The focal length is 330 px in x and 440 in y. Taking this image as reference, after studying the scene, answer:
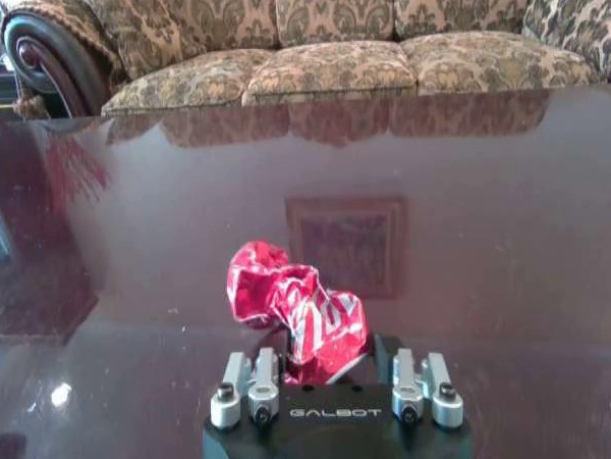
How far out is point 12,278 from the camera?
0.352m

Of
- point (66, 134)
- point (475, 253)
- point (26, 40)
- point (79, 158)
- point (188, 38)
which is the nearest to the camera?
point (475, 253)

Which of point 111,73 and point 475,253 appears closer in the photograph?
point 475,253

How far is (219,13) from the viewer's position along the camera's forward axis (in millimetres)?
1547

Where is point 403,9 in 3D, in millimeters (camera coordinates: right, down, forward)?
(426, -713, 1439)

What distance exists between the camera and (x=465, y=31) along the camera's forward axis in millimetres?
1402

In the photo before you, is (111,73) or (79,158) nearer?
(79,158)

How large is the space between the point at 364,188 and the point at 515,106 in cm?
37.6

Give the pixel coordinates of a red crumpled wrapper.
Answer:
(295, 309)

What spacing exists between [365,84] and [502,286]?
848 millimetres

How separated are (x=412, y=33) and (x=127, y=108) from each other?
117.2 cm

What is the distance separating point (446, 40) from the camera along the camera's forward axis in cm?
128.0

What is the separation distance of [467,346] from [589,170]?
0.322 m

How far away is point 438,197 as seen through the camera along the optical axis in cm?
39.4

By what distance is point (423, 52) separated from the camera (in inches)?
48.22

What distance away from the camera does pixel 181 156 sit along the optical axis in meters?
0.567

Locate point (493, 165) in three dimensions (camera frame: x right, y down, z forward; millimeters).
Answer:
(251, -64, 440)

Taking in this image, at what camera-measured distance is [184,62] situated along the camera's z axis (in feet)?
4.586
